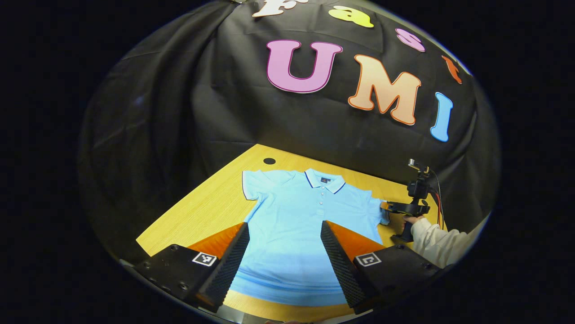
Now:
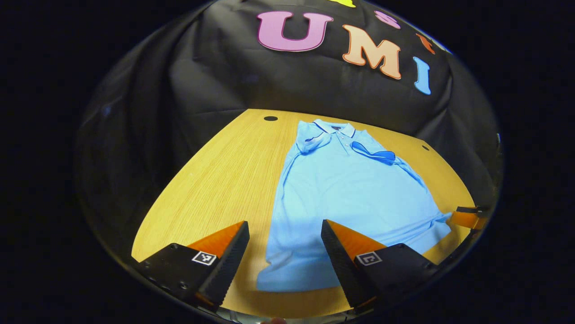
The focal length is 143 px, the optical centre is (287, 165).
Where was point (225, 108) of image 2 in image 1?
[237, 140]
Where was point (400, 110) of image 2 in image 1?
[407, 160]
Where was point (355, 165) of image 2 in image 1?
[314, 224]
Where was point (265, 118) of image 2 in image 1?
[264, 159]
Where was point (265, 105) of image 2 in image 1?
[271, 143]
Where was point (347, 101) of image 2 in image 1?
[348, 149]
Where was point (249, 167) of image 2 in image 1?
[228, 208]
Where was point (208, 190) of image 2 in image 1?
[197, 218]
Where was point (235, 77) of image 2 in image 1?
[247, 114]
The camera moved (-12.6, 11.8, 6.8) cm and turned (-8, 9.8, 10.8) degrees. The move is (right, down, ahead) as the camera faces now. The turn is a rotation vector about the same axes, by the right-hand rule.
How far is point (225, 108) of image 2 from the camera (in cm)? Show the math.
Match in image 1: (237, 140)
Lens distortion: too large to triangulate
Depth ≈ 54.8 cm
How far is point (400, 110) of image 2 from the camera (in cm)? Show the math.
Match in image 1: (407, 160)
Lens distortion: too large to triangulate
Depth ≈ 50.8 cm
